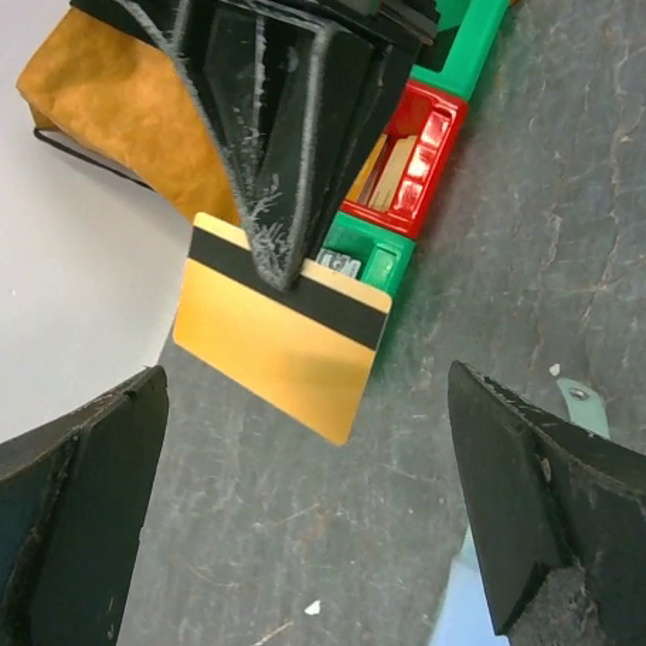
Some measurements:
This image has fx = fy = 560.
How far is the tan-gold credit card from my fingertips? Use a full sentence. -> From the fingertips, the distance to the tan-gold credit card comes to 3.7 centimetres.
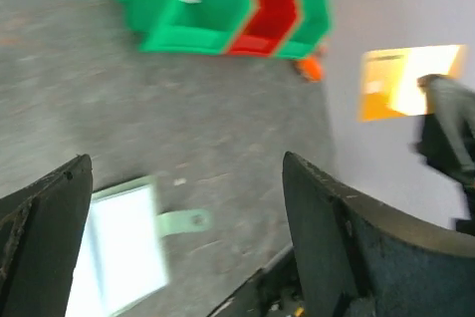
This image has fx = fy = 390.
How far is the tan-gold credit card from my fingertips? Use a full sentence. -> From the fingertips, the distance to the tan-gold credit card comes to 21.3 centimetres.
